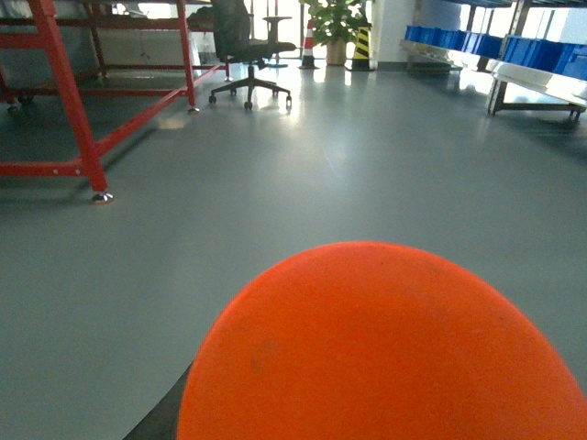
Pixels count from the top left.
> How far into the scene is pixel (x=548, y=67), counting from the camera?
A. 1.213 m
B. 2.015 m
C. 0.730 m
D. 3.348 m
B. 2.015 m
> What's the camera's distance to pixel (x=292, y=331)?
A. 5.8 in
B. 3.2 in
B. 3.2 in
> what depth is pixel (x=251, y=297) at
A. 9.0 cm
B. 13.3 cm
A. 9.0 cm
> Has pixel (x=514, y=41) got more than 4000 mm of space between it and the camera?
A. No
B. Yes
A. No
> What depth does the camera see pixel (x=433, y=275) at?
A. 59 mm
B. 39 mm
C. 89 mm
C. 89 mm
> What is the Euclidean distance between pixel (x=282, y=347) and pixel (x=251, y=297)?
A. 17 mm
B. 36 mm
A. 17 mm
